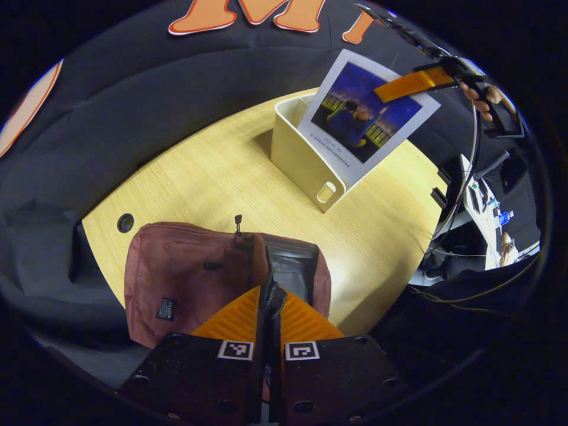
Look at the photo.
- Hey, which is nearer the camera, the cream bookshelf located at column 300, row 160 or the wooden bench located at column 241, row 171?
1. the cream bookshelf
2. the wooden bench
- 1
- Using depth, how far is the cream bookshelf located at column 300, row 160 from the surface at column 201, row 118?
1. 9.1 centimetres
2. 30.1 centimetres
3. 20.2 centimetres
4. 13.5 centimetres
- 2
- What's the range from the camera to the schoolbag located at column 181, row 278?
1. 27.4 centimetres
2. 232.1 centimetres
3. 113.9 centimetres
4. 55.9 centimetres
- 1
